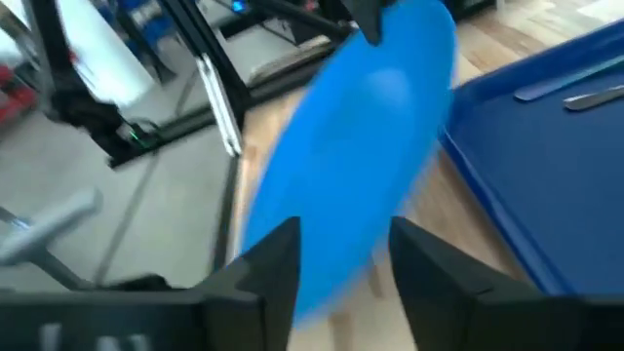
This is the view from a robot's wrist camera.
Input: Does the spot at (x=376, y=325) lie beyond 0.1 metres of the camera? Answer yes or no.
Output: Yes.
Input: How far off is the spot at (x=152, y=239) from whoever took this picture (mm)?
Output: Its depth is about 1492 millimetres.
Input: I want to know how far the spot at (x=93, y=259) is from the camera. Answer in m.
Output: It's about 1.59 metres away.
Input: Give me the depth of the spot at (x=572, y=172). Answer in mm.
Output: Roughly 235 millimetres from the viewpoint.
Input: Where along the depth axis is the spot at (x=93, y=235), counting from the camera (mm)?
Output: Somewhere near 1766 millimetres.
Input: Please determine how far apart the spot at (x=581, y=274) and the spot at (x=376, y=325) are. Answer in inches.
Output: About 5 inches apart.
